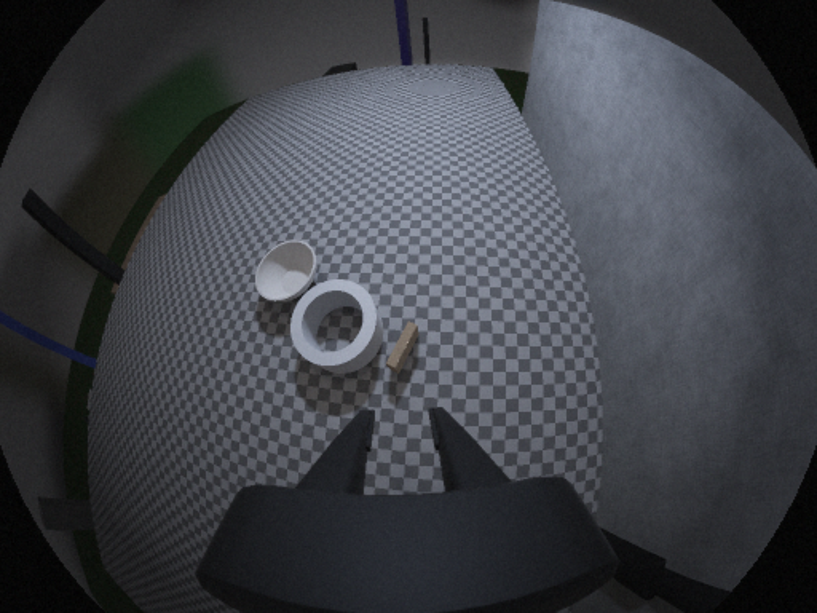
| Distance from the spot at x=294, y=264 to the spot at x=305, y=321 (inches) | 4.8 |
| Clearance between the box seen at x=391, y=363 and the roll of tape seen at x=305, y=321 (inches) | 1.0 |
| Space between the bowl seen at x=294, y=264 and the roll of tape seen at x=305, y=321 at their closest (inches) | 0.6 |
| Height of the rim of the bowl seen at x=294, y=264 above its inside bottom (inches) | 1.4 |
